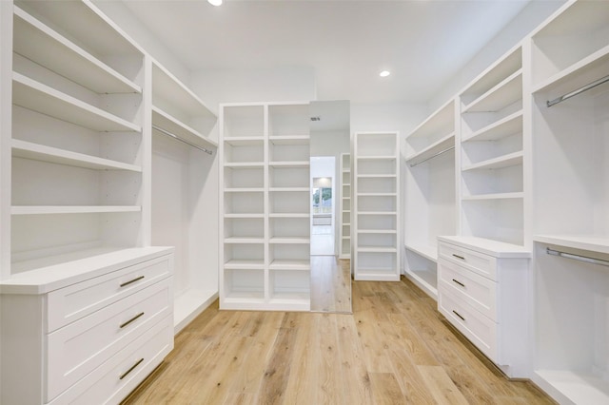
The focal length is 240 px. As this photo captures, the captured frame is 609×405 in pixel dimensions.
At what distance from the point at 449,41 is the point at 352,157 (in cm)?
177

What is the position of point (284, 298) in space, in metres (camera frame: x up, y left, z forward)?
(-1.10, 0.22, 2.76)

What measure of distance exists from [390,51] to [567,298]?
2.66 meters

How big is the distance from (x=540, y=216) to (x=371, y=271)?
2507 millimetres

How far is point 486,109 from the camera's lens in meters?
2.29

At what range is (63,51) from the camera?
129cm

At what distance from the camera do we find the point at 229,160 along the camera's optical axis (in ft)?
9.32

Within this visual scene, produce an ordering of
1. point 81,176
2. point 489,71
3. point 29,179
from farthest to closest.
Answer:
point 489,71 > point 81,176 > point 29,179

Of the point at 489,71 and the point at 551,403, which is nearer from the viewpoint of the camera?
the point at 551,403

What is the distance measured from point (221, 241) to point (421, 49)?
10.1 ft

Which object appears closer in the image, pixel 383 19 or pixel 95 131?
pixel 95 131

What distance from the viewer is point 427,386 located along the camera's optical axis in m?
1.54

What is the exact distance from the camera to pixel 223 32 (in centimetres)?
240

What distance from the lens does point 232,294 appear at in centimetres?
286

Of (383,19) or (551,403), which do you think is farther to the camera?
(383,19)

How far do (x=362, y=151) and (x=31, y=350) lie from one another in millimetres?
3939

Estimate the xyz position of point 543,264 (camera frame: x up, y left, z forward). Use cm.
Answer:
(-40, -153, 154)

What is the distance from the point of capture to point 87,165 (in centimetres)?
158

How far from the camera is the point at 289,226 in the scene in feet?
9.70

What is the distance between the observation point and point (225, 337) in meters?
2.11

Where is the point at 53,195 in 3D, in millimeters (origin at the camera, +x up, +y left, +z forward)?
(43, 1524, 1457)

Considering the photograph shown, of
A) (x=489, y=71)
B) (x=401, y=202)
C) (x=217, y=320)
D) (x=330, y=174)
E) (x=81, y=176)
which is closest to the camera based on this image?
(x=81, y=176)

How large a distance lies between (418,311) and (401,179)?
209 cm
